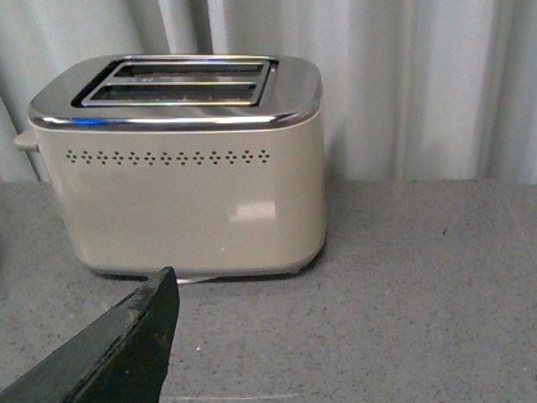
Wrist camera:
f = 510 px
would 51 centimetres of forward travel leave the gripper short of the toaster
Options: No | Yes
No

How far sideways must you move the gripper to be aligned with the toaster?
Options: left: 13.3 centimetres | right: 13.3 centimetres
left: 13.3 centimetres

